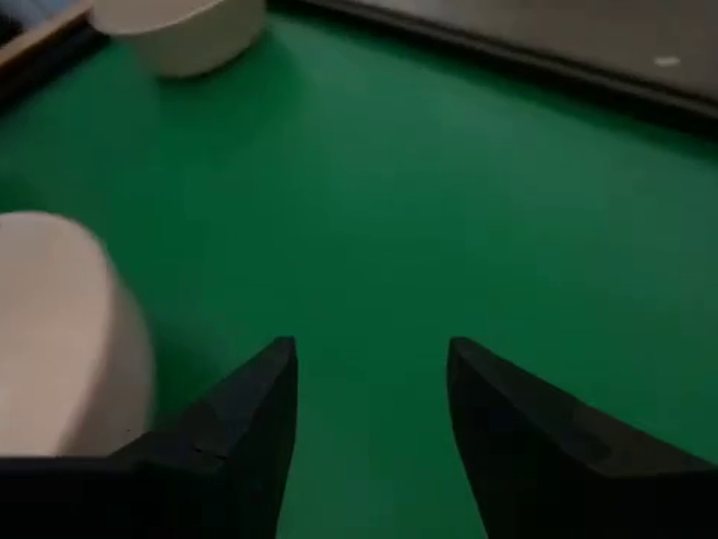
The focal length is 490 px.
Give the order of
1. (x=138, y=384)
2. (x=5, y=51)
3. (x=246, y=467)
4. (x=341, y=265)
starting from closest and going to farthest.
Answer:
(x=246, y=467), (x=138, y=384), (x=341, y=265), (x=5, y=51)

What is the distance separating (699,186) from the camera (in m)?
0.270

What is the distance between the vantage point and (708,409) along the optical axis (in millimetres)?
206

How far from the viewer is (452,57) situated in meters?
0.390

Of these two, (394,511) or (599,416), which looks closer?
(599,416)

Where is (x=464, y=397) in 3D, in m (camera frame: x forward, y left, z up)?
(0.095, -0.020, -0.025)

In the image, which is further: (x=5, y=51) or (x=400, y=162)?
(x=5, y=51)

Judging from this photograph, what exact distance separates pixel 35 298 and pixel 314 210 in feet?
0.563

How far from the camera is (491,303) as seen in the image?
0.842 ft

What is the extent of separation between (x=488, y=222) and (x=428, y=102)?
12.6cm

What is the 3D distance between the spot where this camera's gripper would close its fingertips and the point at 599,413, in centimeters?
4.9

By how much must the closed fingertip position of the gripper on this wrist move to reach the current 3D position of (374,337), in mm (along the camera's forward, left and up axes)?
(150, -5, -17)

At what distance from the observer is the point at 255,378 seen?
81mm

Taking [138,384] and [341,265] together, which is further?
[341,265]

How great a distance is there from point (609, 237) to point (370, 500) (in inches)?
7.10

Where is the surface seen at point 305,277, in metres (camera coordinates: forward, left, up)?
(0.294, 0.033, -0.005)

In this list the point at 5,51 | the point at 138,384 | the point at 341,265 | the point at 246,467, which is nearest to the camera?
the point at 246,467

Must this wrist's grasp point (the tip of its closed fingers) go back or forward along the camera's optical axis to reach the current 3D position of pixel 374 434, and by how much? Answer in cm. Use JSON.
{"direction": "forward", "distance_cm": 12.0}

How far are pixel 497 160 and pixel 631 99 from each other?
0.092 metres

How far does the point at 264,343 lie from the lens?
27.3 cm

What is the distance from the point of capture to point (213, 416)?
0.217 ft

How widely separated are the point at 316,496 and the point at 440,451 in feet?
0.196

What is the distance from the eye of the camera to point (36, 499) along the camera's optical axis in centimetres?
3.4

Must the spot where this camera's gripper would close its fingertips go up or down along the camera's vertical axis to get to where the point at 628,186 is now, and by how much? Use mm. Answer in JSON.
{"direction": "up", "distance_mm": 65}

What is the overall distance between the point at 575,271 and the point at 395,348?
0.328 ft

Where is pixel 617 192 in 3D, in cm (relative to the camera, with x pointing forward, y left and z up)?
(27.9, -14.3, 4.3)

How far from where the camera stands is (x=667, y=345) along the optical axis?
0.224 meters
